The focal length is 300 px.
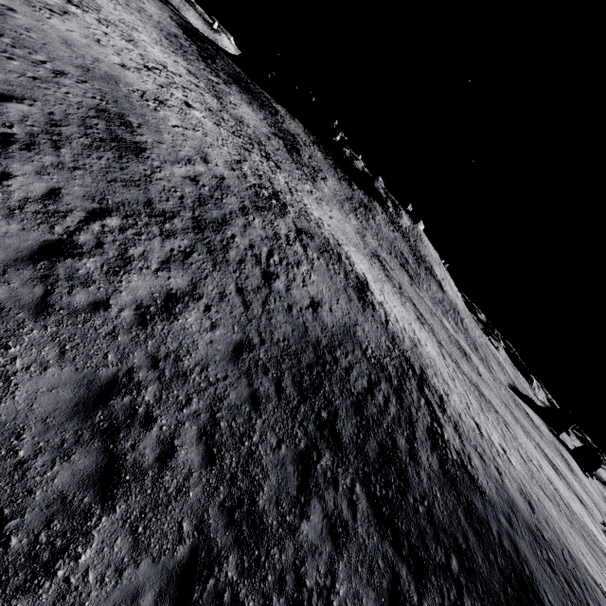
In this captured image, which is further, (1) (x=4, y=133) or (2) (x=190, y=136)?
(2) (x=190, y=136)

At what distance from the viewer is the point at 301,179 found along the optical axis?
4216 centimetres

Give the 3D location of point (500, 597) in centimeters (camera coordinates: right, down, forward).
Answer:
(687, 1023, 1055)

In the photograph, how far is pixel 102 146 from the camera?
11773mm

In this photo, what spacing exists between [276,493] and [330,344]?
24.4ft

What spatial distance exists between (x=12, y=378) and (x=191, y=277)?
5.75 meters

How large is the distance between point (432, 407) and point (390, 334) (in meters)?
5.41

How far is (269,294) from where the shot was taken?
13.6 m

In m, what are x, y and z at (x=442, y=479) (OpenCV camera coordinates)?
(6.04, 7.64, 13.10)

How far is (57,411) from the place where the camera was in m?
6.04

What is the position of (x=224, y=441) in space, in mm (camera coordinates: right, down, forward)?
(-2037, 3618, 7902)

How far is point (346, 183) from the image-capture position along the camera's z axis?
7038 centimetres

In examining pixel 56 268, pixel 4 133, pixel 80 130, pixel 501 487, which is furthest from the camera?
pixel 501 487

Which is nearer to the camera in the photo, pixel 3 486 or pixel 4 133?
pixel 3 486

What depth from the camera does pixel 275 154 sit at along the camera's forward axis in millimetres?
39812

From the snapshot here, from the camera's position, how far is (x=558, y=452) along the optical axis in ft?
178

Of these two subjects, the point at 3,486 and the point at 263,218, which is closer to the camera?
the point at 3,486

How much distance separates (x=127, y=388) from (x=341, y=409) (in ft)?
24.9

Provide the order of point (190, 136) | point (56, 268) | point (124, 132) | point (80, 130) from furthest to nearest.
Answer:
point (190, 136) > point (124, 132) > point (80, 130) > point (56, 268)

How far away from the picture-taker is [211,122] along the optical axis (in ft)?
78.6

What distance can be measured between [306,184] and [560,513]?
4177 cm

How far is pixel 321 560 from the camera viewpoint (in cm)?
758

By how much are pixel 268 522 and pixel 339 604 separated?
99.0 inches
